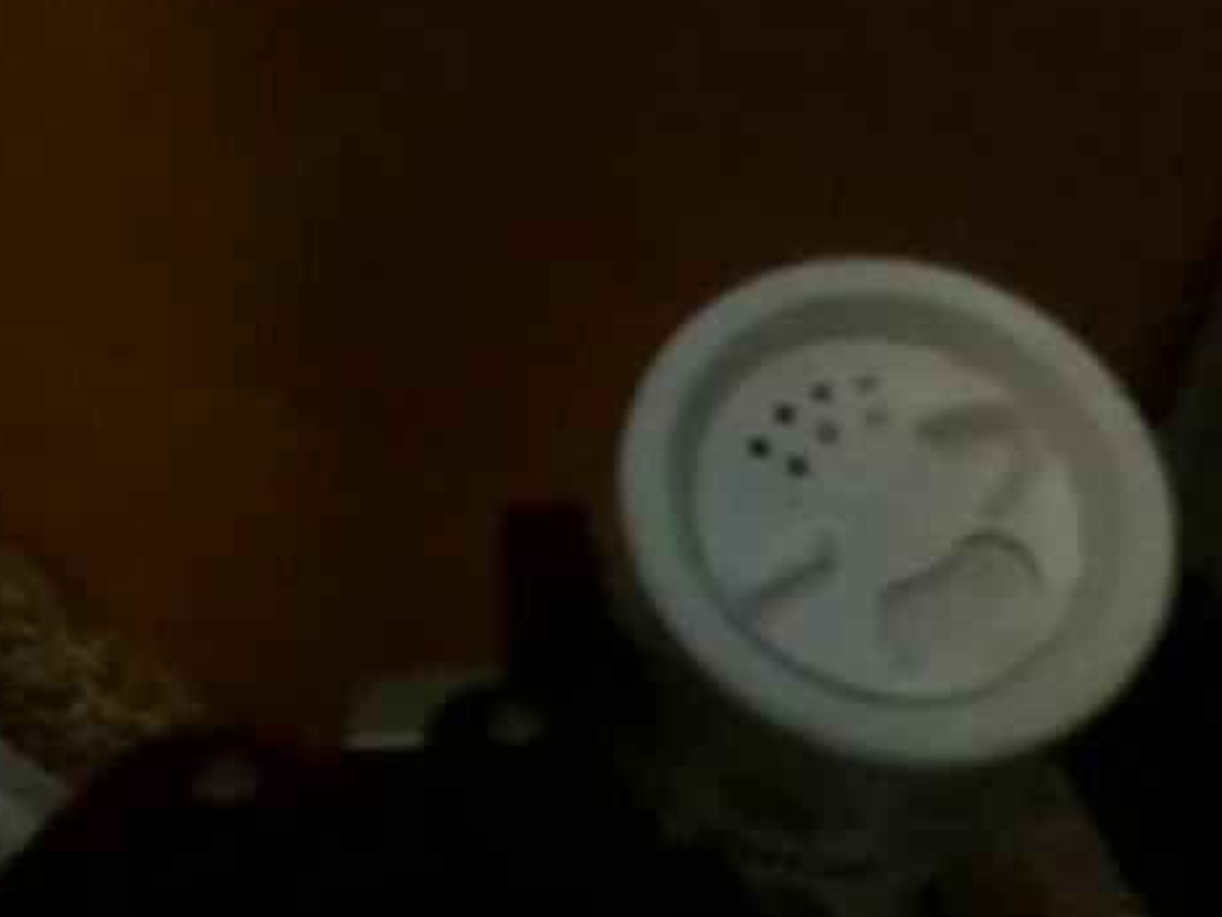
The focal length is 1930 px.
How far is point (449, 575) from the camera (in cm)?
28.1
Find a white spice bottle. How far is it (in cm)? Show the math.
Pixel: (894, 528)
Endpoints: (653, 362), (1045, 748)
Size in pixels = sqrt((1045 - 653)**2 + (748 - 362)**2) = 550 px
Real size ~ 3.9 cm
Depth = focal length * real size / size in pixels = 1930 * 3.9 / 550 = 13.7 cm
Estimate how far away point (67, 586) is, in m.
0.27
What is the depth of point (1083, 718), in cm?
13.6
